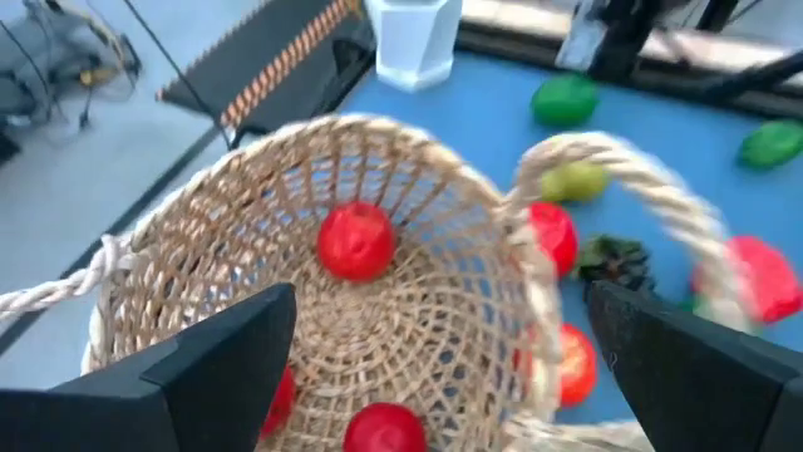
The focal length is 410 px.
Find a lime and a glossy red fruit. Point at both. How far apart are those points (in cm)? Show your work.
Lime: pixel (773, 143), depth ≈ 48.5 cm
Glossy red fruit: pixel (355, 234), depth ≈ 38.8 cm
Gap across the image ≈ 50.4 cm
Depth gap = 48.5 − 38.8 = 9.7 cm
Total distance = √(gap across the image² + depth gap²) = √(50.4² + 9.7²) = 51.3 cm
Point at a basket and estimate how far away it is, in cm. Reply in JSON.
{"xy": [408, 338], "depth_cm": 41.3}
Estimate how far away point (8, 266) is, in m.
1.590
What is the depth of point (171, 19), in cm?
246.1
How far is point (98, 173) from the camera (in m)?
1.834
